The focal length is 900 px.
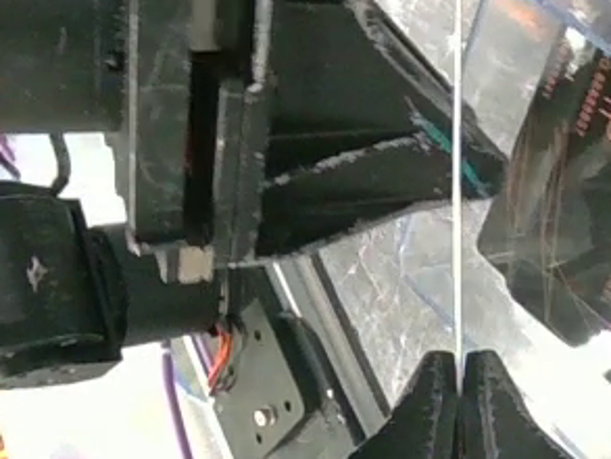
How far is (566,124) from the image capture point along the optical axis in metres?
0.241

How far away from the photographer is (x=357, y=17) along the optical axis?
0.627ft

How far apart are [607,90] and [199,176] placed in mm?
107

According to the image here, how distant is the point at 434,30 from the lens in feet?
1.105

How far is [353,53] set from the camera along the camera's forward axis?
199mm

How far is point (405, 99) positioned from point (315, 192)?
0.031 meters

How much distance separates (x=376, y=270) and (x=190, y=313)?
0.118 m

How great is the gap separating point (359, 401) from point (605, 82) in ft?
0.755

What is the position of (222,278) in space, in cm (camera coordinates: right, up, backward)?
(-4.0, -2.5, -47.3)

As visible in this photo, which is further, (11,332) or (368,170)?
(11,332)

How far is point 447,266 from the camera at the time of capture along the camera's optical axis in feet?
1.139

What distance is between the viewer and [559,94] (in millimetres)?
242

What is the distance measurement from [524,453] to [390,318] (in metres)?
0.291

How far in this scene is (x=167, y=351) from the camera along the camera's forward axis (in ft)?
1.875

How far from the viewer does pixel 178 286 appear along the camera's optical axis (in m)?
0.458

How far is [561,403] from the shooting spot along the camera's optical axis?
30.2 cm

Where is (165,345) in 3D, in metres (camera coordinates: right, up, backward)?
(-0.082, -0.071, -0.572)

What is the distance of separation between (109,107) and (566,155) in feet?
0.402

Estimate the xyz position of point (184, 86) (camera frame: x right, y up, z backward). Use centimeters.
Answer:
(-2.2, 2.7, -17.7)
